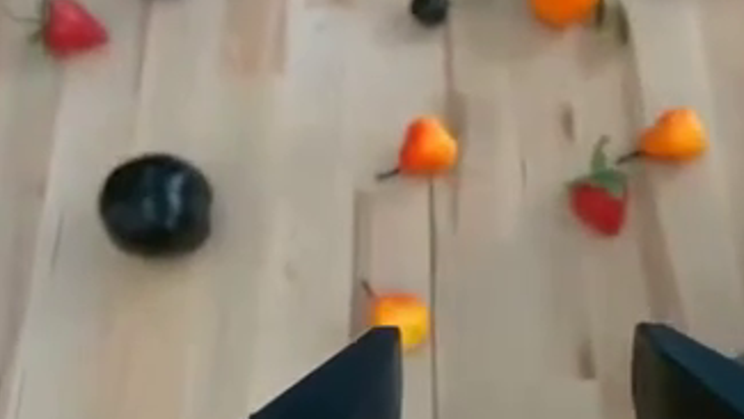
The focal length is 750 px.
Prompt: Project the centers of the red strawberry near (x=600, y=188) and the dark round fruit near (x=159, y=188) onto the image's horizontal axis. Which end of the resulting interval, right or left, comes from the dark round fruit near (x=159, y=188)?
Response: Left

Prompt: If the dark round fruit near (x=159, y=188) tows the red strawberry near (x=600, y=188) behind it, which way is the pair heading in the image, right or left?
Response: Left

